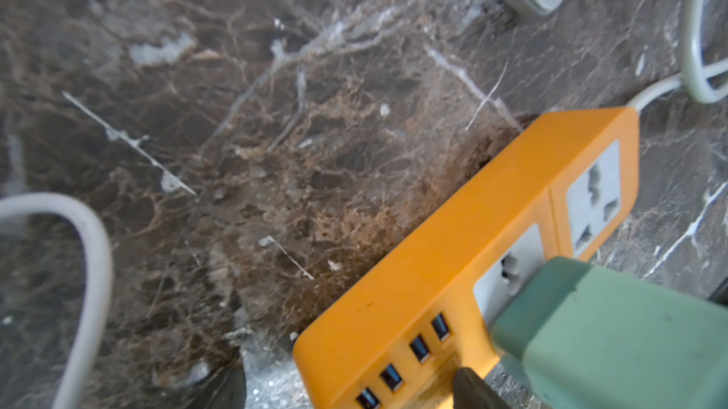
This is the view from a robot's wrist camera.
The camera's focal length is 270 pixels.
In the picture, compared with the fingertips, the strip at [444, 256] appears higher.
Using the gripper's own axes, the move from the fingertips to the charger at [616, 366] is 6.7cm to the right, 3.0cm up and 1.7cm back.
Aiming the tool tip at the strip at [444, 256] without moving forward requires 3.4cm to the right and 3.8cm up.
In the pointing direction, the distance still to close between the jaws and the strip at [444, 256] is 1.7cm.
